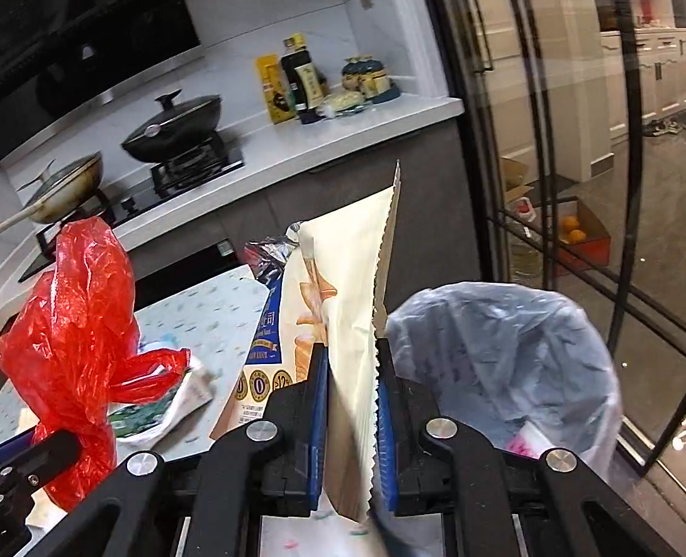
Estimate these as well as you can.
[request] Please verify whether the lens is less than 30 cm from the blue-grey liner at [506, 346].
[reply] no
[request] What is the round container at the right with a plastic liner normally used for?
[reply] It is normally used for collecting trash.
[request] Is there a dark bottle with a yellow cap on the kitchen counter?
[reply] Yes, there is
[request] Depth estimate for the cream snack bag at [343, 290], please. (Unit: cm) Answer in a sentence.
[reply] I'd estimate 11.8 cm.
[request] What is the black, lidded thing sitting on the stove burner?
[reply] A cooking pan with a lid
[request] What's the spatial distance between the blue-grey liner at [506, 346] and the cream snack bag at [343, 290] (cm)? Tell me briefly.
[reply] roughly 33.2 cm
